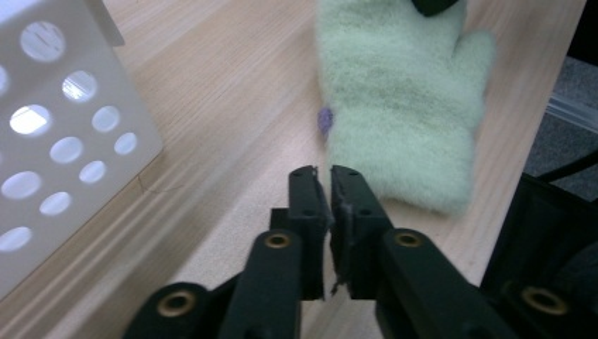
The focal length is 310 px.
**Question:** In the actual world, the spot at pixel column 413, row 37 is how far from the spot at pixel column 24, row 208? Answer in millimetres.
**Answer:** 161 mm

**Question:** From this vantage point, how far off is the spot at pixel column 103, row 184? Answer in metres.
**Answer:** 0.115 m

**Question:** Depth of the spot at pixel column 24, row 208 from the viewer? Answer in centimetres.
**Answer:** 9.3 cm

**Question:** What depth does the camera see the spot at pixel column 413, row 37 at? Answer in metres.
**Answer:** 0.138 m

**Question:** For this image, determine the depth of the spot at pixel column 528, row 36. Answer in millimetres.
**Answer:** 184 mm

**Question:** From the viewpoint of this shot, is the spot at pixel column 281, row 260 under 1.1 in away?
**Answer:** no

